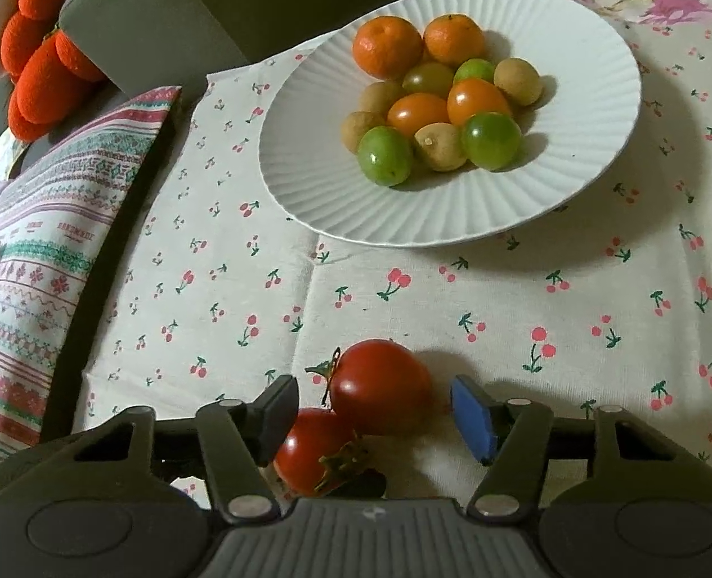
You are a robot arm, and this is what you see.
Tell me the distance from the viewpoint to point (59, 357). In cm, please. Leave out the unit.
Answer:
26.8
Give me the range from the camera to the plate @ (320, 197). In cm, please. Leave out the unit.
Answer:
20.2
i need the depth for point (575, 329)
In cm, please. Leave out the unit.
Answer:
15.7
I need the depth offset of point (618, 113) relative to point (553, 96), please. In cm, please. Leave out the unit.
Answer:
-4.2
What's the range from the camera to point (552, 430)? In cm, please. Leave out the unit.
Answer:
8.5
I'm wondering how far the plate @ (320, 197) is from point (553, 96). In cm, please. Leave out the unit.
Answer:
13.5
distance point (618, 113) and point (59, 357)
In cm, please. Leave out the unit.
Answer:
39.3
